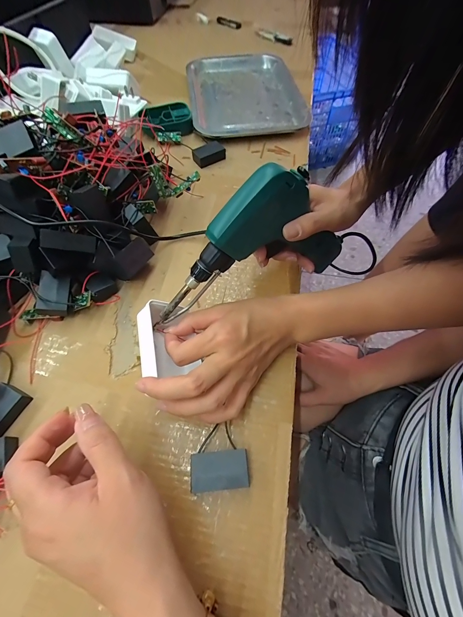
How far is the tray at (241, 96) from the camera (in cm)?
54.3
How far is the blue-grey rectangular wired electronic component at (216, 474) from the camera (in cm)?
22.6
